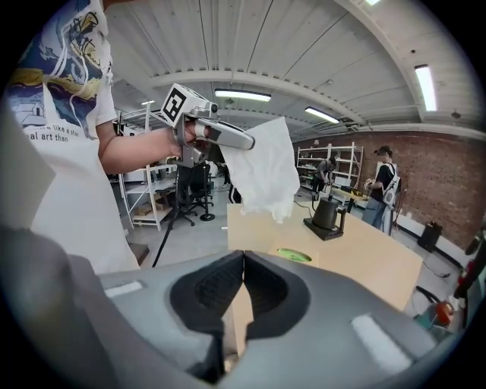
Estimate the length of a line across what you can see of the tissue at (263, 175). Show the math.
Physical size ~ 12.0 cm
Opposite edges: (234, 185), (294, 165)
Size in pixels = sqrt((294 - 234)**2 + (185 - 165)**2) = 63 px
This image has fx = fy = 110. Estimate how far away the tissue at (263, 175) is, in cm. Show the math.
Depth = focal length * physical size / size in pixels = 110 * 12.0 / 63 = 21.0 cm
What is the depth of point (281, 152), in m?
0.18
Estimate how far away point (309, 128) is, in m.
3.92
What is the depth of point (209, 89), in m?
2.12
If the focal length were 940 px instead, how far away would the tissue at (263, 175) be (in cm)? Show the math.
Depth = focal length * physical size / size in pixels = 940 * 12.0 / 63 = 179.0 cm
